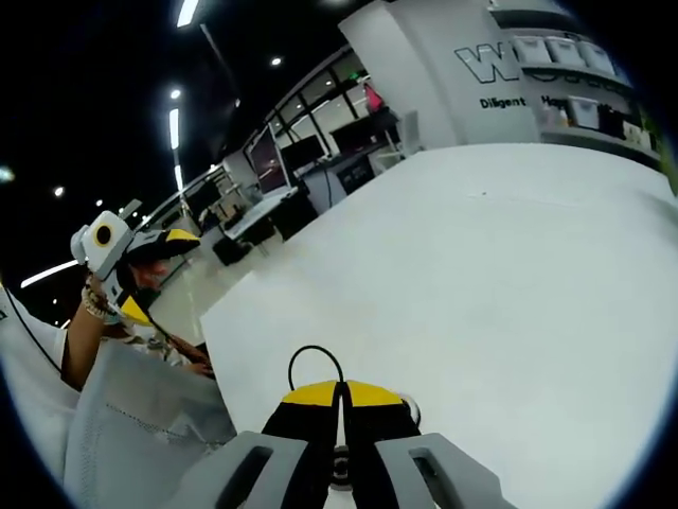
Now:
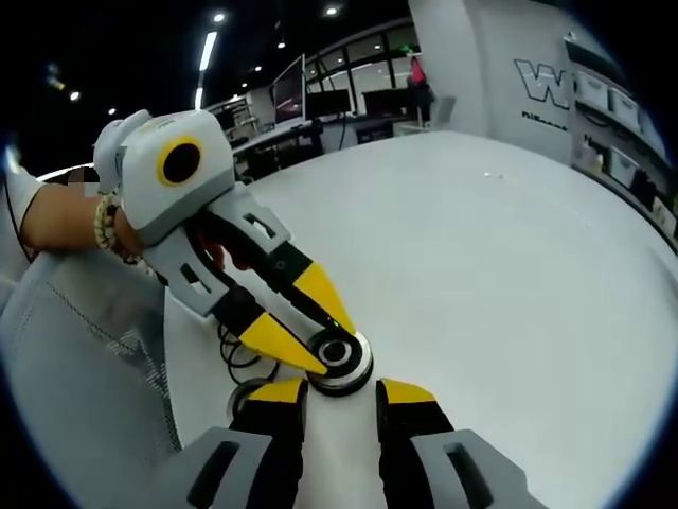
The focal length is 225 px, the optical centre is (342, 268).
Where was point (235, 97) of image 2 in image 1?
[213, 166]
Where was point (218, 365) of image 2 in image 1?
hidden
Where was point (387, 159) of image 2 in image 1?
[377, 207]
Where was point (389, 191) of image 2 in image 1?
[389, 245]
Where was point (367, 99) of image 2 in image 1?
[336, 137]
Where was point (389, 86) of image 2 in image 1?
[352, 118]
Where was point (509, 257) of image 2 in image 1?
[505, 279]
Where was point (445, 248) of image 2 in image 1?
[450, 291]
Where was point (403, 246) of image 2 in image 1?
[415, 301]
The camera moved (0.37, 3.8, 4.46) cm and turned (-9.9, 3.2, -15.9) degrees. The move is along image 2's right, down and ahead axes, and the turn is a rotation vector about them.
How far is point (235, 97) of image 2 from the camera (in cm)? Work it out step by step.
Match in image 1: (213, 166)
Lens distortion: too large to triangulate
Depth ≈ 359.2 cm
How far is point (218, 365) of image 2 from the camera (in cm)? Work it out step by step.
Match in image 1: hidden, so can't triangulate
Depth ≈ 14.7 cm
